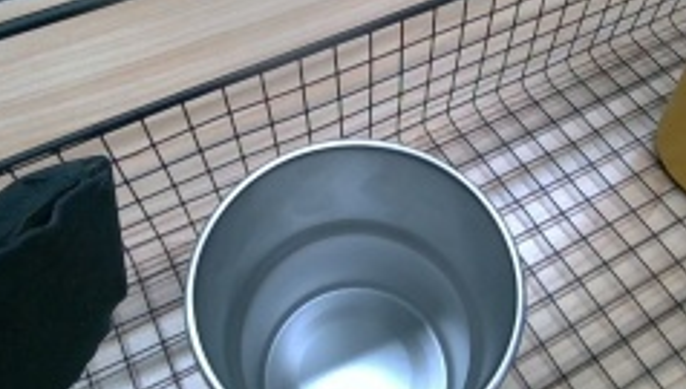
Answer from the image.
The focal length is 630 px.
- Is the spot at 439,21 at a shallower depth than the spot at 606,194? Return a boolean.
- False
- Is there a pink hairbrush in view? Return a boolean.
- False
- At which pixel can you see the steel cup, and how far away, in mm?
- 355,301, 227 mm
- How far does the camera sit from the spot at 171,168? Give it in mm. Tell me briefly.
- 264 mm.
